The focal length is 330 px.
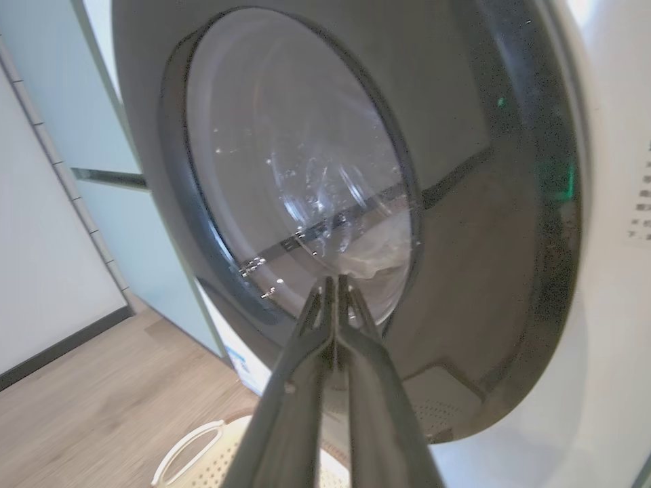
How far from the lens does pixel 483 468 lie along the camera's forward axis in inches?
10.78

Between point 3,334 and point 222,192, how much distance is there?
3.180 ft

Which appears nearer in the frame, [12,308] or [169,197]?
[169,197]

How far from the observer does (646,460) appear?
0.172 m

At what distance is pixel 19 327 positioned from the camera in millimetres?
923

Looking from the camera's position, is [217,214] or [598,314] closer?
[598,314]

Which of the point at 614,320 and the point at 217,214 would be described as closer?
the point at 614,320

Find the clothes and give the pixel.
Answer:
(379,251)

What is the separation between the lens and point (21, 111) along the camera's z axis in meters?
0.802

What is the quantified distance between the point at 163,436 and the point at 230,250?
1.686 feet

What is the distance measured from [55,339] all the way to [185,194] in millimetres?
931

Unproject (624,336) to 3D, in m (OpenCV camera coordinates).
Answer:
(0.148, 0.046, 0.154)

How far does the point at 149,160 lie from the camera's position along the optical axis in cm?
40.2

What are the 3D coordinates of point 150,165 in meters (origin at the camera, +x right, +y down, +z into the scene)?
(-0.212, -0.095, 0.405)

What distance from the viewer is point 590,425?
0.188 meters

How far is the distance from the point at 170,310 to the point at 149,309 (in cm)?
42.4

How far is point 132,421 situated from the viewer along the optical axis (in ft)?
2.401

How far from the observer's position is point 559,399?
196mm
